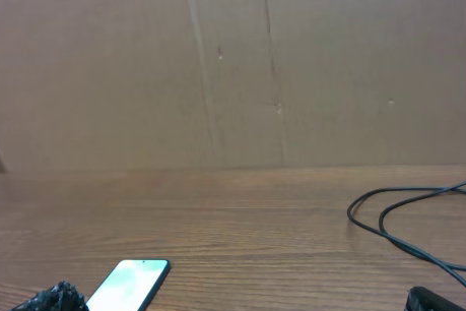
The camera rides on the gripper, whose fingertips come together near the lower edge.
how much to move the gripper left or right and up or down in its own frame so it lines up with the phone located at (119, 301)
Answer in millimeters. 145 mm to the left, 207 mm down
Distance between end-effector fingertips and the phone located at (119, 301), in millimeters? ~327 mm
